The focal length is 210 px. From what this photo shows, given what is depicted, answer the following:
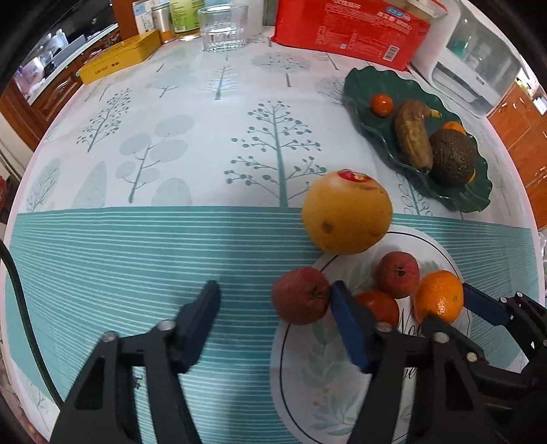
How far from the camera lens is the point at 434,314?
0.352 ft

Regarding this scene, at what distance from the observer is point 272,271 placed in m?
0.138

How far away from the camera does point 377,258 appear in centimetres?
14.6

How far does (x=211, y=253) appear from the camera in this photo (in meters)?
0.140

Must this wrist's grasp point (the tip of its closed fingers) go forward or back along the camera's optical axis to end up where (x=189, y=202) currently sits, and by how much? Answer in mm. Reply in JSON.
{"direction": "forward", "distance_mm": 21}

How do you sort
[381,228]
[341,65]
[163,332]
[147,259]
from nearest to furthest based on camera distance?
[163,332] → [381,228] → [147,259] → [341,65]

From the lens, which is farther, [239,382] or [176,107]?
[176,107]

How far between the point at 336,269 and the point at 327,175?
6.6cm

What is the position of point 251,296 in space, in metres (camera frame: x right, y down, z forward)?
(-0.014, 0.043, 0.132)

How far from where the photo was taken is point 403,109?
0.165 meters

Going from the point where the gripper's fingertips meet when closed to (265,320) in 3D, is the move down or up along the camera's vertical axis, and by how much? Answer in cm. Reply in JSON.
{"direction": "down", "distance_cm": 2.3}

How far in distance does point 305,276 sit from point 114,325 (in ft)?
0.480

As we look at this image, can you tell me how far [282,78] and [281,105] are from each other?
6.7 cm

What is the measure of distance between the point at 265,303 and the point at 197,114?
19.1 cm

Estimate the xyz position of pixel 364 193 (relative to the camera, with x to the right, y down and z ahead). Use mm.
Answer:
(48, -20, 102)

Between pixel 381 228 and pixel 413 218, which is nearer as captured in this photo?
pixel 381 228

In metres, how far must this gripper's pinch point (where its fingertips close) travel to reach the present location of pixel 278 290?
0.022

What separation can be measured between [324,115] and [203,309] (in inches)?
8.26

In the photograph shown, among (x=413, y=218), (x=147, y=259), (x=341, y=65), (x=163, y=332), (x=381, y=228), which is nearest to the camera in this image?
(x=163, y=332)

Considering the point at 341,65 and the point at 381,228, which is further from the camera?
the point at 341,65

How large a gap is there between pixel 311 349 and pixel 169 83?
0.337 meters

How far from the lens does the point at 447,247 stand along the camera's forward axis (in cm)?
15.3

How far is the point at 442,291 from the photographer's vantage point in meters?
0.106

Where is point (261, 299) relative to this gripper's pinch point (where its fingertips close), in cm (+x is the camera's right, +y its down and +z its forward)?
(-0.7, 0.9, 0.1)

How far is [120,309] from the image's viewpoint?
0.120m

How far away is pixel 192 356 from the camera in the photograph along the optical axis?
69 mm

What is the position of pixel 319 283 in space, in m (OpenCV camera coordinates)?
(0.025, 0.028, 0.107)
